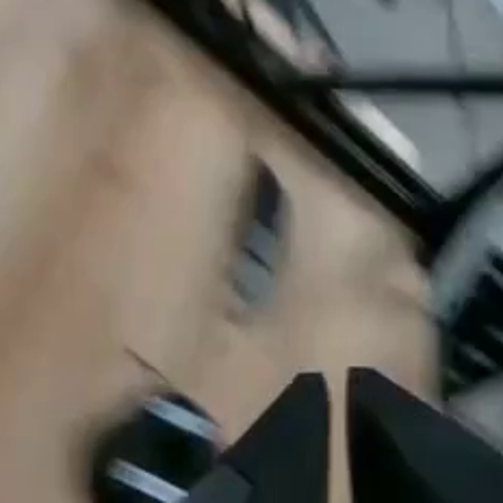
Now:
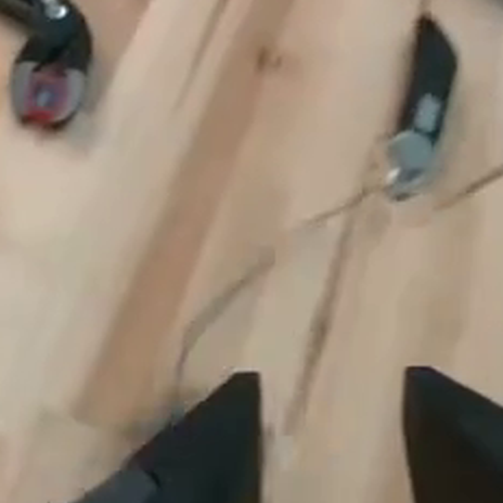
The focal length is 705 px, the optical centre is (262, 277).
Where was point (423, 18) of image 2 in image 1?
[263, 170]
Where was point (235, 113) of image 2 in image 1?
[75, 216]
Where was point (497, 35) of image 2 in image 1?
[317, 192]
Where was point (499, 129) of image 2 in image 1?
[323, 270]
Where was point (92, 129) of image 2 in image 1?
out of view
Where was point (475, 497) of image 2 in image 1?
on the gripper
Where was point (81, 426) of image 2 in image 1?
out of view
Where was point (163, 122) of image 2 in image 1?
out of view
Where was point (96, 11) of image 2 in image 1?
out of view
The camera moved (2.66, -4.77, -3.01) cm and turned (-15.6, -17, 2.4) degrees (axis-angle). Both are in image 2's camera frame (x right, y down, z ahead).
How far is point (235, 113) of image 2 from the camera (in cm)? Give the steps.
Same point in image 1: (75, 216)
Lens distortion: small
Corrected for the turn = (75, 216) rotated by (15.6, 17, -2.4) degrees = (278, 21)
Disparity in y = 21 - 113 = -92 px
Pixels from centre = 21 - 277 = -256 px
Depth = (focal length * move down - pixels from centre * move ahead) / disparity = (705 * (-4.77) - (-256) * (-3.01)) / (-92) = (-3362.85 - 770.56) / (-92) = -4133.41 / (-92) = 44.9 cm
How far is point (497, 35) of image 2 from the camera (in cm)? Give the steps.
Same point in image 1: (317, 192)
Lens distortion: small
Corrected for the turn = (317, 192) rotated by (15.6, 17, -2.4) degrees = (545, -38)
Disparity in y = -38 - 35 = -73 px
Pixels from centre = -38 - 277 = -315 px
Depth = (focal length * move down - pixels from centre * move ahead) / disparity = (705 * (-4.77) - (-315) * (-3.01)) / (-73) = (-3362.85 - 948.15) / (-73) = -4311 / (-73) = 59.1 cm
